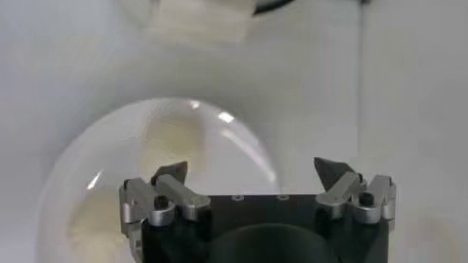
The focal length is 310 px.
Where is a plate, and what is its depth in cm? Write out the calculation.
Pixel: (113, 154)
Edge pixels: (39, 208), (250, 131)
Size in the image = sqrt((250 - 39)^2 + (208 - 131)^2) = 225 px
Actual size: about 28.3 cm
Depth = focal length * actual size / size in the image = 310 * 28.3 / 225 = 39.0 cm
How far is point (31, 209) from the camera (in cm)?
37.6
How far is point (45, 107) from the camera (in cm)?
39.3
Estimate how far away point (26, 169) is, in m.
0.380
